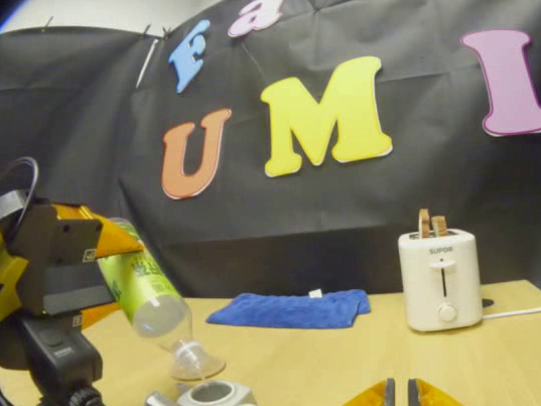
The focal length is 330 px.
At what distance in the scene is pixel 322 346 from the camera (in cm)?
45.0

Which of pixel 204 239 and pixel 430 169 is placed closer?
pixel 430 169

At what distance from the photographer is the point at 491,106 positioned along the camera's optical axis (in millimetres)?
521

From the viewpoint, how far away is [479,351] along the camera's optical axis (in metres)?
0.295

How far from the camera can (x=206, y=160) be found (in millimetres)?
1041

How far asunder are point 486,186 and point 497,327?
1.139 feet

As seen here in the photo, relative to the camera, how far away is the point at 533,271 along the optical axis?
0.491 m

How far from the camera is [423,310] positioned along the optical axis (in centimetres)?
41.2

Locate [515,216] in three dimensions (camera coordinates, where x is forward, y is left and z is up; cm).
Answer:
(51.0, -49.1, -1.9)

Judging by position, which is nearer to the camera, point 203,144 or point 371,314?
point 371,314

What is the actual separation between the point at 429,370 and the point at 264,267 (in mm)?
606

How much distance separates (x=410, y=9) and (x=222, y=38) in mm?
733

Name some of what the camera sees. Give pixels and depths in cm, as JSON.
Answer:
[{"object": "toaster", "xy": [441, 278], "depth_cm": 39.8}]

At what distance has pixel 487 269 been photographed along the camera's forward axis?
55.9cm

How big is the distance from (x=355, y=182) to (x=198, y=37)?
109.5cm

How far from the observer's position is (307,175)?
814 mm

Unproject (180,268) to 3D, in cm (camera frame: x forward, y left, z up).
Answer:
(106.2, 32.3, -23.4)

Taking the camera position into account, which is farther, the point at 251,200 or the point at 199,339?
the point at 251,200
